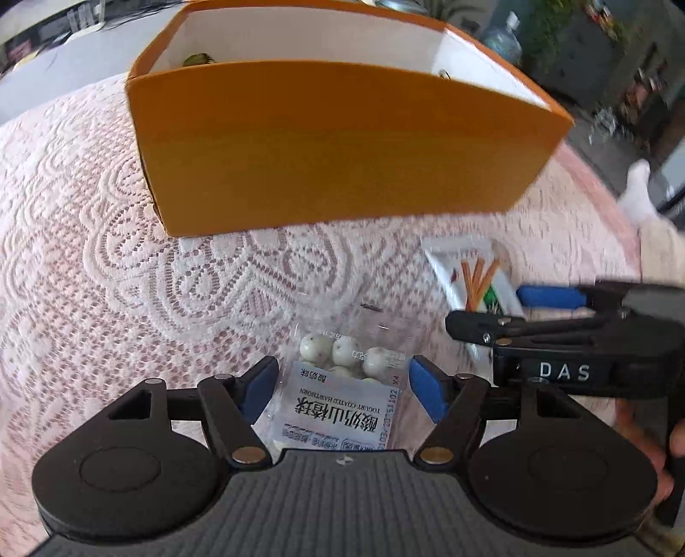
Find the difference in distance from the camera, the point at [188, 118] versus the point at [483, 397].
3.5cm.
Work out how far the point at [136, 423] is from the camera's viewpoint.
6.3cm.
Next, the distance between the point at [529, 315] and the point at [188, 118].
25.9cm.
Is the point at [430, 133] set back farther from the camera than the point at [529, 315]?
Nope.
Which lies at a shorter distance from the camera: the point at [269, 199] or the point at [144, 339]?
The point at [144, 339].
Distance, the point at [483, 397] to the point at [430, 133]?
14.9cm.
